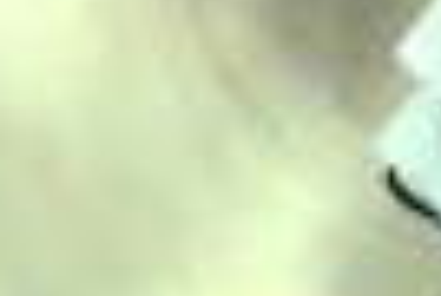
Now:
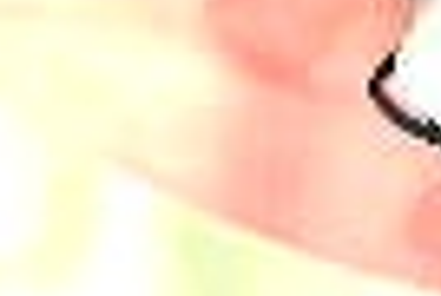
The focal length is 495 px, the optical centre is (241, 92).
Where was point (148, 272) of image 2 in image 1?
out of view
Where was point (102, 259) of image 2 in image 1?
out of view
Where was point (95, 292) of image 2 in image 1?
out of view
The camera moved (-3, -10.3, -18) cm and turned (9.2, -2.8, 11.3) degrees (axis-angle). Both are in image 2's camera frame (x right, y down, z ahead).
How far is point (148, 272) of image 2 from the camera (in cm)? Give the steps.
Same point in image 1: out of view, so can't triangulate
Depth ≈ 30.2 cm
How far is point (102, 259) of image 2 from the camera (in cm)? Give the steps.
Same point in image 1: out of view, so can't triangulate
Depth ≈ 31.4 cm
